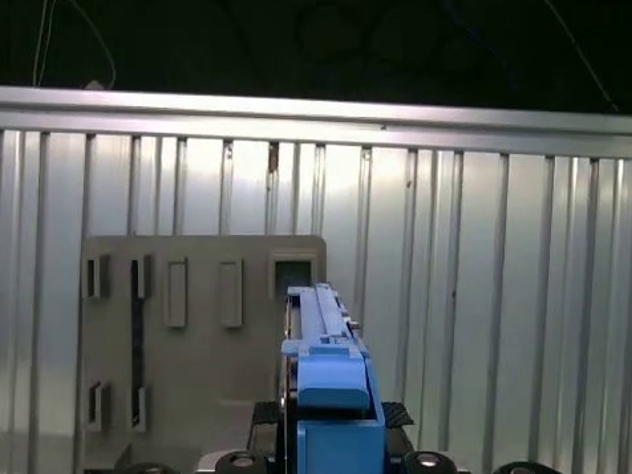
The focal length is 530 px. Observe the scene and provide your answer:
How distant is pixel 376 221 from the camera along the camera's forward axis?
0.460 metres

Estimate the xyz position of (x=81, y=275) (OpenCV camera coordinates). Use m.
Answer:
(-0.204, 0.034, 0.450)

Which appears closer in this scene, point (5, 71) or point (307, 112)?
point (307, 112)

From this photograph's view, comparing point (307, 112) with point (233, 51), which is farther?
point (233, 51)

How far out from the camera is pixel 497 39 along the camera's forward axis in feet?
4.261

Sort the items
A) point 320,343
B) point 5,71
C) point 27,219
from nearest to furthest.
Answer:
point 320,343 < point 27,219 < point 5,71

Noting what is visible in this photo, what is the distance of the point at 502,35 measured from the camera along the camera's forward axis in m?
1.299

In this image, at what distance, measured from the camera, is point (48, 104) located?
1.449 ft

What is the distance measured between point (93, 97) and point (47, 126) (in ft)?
0.157

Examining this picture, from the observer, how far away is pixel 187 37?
1265 mm

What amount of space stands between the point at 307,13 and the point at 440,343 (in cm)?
103.6

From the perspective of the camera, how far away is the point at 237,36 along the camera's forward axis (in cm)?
126.9

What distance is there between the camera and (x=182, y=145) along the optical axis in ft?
1.491

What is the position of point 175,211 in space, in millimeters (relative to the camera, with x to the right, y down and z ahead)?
(-122, -22, 454)

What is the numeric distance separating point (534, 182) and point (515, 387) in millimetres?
179

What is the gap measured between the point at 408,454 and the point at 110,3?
139.6 cm

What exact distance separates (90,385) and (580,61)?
1345mm

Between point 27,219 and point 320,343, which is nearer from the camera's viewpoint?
point 320,343

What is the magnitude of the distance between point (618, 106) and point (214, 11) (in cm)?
103.0

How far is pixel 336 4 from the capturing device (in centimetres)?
127.4

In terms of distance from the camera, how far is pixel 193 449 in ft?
1.478

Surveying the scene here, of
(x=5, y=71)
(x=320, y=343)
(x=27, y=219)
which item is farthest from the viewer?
(x=5, y=71)

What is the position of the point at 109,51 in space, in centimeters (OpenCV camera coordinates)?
(-50.8, -45.8, 126.0)
